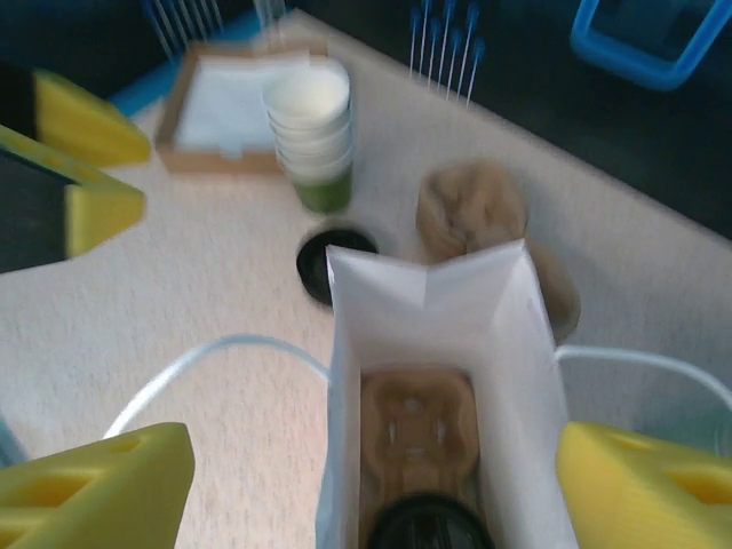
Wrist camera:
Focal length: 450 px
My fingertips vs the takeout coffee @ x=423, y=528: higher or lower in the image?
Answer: higher
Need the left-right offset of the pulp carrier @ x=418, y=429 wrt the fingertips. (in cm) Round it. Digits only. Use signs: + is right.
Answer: 5
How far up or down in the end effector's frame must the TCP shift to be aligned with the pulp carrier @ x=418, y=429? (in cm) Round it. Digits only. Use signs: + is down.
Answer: 26
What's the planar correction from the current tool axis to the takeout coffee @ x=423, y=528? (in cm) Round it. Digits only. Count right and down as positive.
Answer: 4, 22
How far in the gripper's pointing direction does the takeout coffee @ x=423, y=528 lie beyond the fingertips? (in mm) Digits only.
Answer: 129
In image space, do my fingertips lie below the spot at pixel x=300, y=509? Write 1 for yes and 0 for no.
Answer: 0
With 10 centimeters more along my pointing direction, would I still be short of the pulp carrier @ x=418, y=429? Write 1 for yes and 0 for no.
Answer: 1
